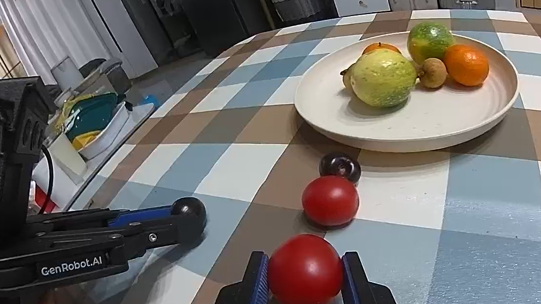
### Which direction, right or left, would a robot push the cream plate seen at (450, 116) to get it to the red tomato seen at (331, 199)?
Left.

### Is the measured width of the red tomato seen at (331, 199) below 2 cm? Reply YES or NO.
NO.

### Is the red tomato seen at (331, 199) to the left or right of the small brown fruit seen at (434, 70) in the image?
Left.

